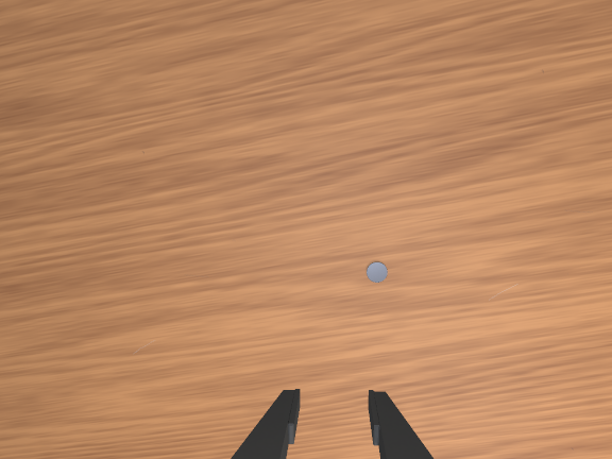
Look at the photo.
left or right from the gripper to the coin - right
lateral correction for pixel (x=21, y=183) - 32.7 cm to the left
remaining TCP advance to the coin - 28.1 cm
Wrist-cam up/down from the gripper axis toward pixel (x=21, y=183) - up
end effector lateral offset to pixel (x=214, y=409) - 13.8 cm to the left
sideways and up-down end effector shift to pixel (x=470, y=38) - 12.1 cm to the right and 18.8 cm up
